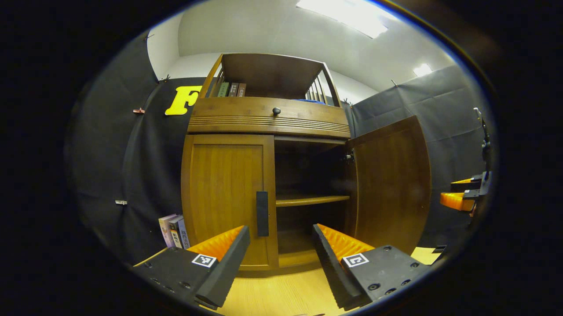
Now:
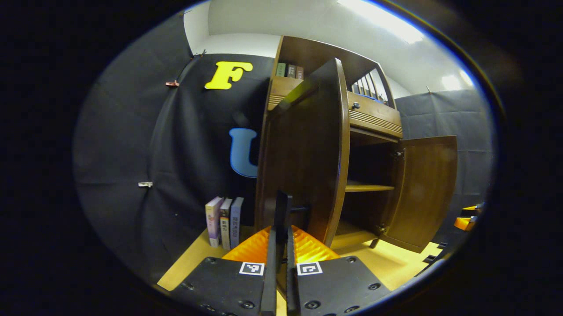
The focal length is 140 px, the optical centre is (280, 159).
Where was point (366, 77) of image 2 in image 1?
[315, 81]
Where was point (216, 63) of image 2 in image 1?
[176, 89]
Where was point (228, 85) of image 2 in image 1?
[185, 110]
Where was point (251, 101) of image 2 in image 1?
hidden
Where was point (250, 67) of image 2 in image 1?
hidden
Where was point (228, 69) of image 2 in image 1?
[185, 93]
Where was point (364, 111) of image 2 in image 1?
[290, 115]
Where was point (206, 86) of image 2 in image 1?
[165, 112]
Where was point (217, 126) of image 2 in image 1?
[175, 150]
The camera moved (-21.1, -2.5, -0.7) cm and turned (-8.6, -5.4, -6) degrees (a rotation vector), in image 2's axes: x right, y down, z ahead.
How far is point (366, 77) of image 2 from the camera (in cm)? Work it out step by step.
In image 1: (315, 81)
Lens distortion: too large to triangulate
Estimated depth ≈ 70.5 cm
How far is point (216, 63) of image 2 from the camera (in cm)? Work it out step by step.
In image 1: (176, 89)
Lens distortion: too large to triangulate
Estimated depth ≈ 74.1 cm
